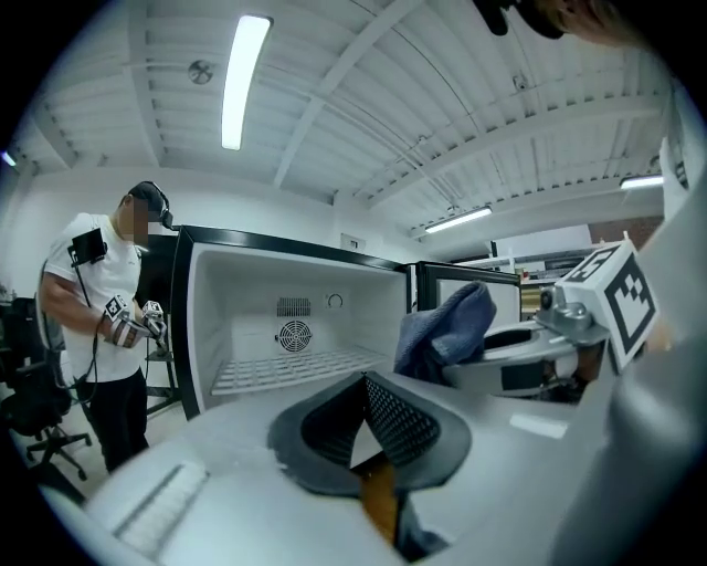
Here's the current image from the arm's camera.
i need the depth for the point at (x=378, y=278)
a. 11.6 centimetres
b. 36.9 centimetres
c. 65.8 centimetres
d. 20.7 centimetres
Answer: b
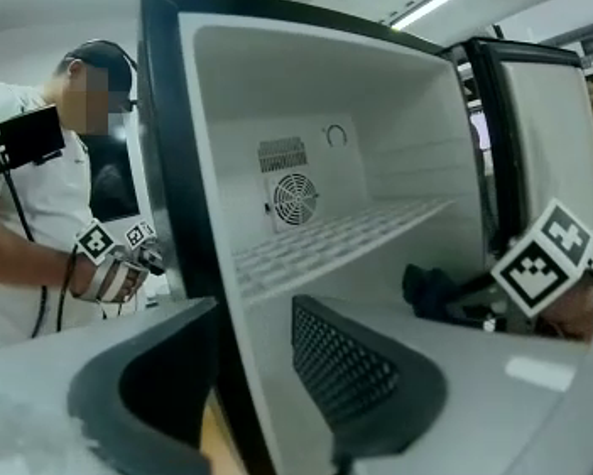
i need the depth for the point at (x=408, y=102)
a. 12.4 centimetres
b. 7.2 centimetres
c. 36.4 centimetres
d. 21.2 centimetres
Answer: c
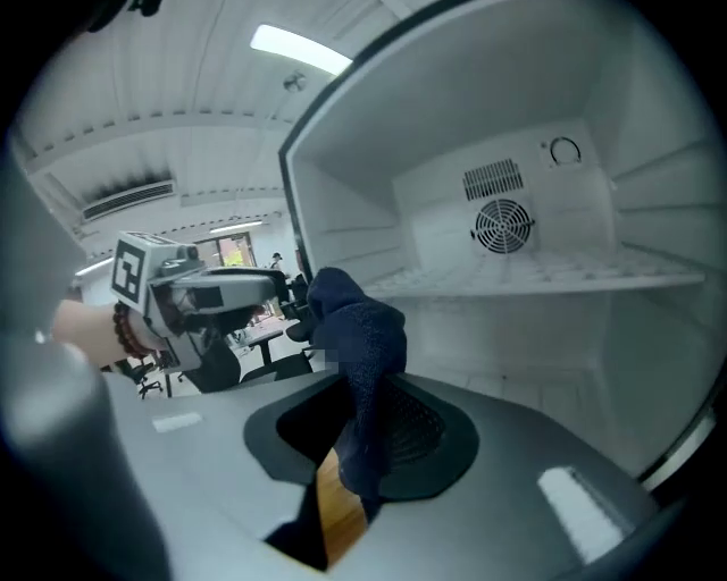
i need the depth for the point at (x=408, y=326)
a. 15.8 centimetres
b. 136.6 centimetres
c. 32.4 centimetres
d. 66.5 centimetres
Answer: c
